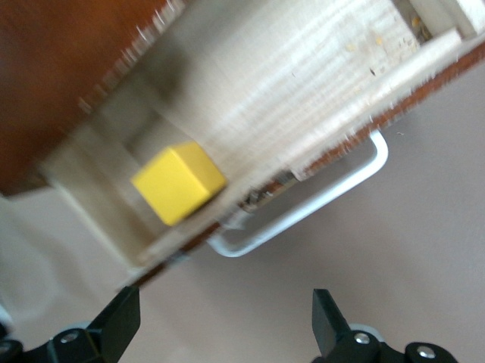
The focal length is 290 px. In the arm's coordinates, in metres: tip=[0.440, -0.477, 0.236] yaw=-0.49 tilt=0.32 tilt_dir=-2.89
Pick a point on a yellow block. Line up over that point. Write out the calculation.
Yellow block: pixel (180, 178)
Where the gripper would land: (279, 178)
Offset right in the picture ≈ -0.056 m
Offset up in the picture ≈ 0.046 m
Picture right, in the arm's axes = (cos(yaw), sin(yaw)) = (cos(-0.49), sin(-0.49)) = (0.882, -0.471)
Picture up, in the arm's axes = (-sin(yaw), cos(yaw)) = (0.471, 0.882)
Move = offset right × picture right + offset up × picture up = -0.056 × (0.882, -0.471) + 0.046 × (0.471, 0.882) = (-0.028, 0.067) m
Goal = tip + move = (0.440, -0.477) + (-0.028, 0.067) = (0.412, -0.410) m
Length of the move = √((-0.028)² + 0.067²) = 0.073 m
Lined up before moving (within 0.02 m)? 0.073 ≥ 0.02, so no
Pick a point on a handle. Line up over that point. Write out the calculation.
Handle: pixel (317, 202)
Where the gripper would land: (279, 178)
Offset right in the picture ≈ 0.048 m
Offset up in the picture ≈ 0.023 m (measured in the arm's xy plane; from this camera angle, the point appears below the landing spot)
Picture right, in the arm's axes = (cos(yaw), sin(yaw)) = (cos(-0.49), sin(-0.49)) = (0.882, -0.471)
Picture up, in the arm's axes = (-sin(yaw), cos(yaw)) = (0.471, 0.882)
Move = offset right × picture right + offset up × picture up = 0.048 × (0.882, -0.471) + 0.023 × (0.471, 0.882) = (0.053, -0.002) m
Goal = tip + move = (0.440, -0.477) + (0.053, -0.002) = (0.493, -0.479) m
Length of the move = √(0.053² + (-0.002)²) = 0.053 m
Lined up before moving (within 0.02 m)? 0.053 ≥ 0.02, so no
